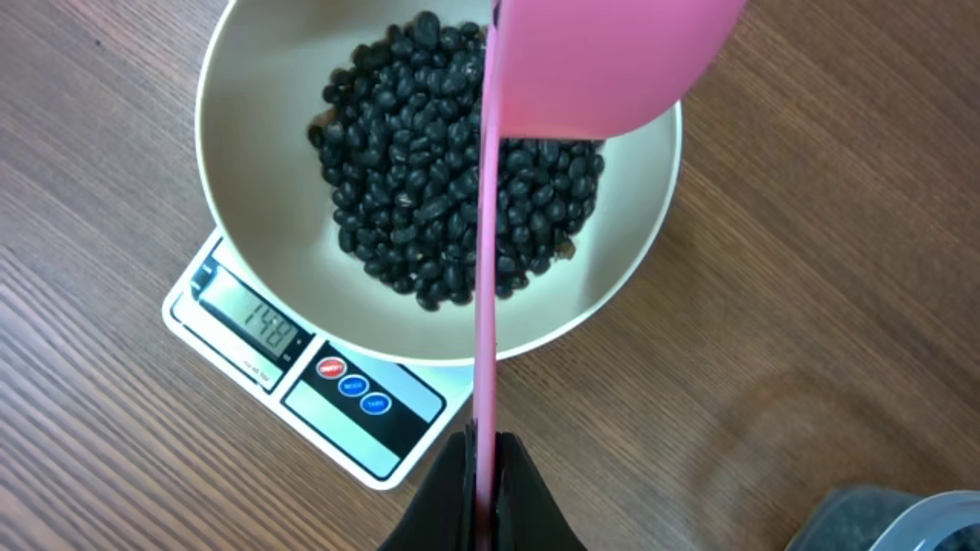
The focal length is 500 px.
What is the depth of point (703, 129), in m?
0.278
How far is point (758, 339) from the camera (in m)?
0.275
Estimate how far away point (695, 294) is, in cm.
27.5
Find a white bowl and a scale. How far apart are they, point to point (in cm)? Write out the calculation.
White bowl: at (284, 40), depth ≈ 19.3 cm
Scale: at (369, 406), depth ≈ 24.8 cm
Offset across the image ≈ 15.9 cm
Depth offset = 24.8 - 19.3 = 5.5 cm
Total distance = √(offset across the image² + depth offset²) = √(15.9² + 5.5²) = 16.8 cm
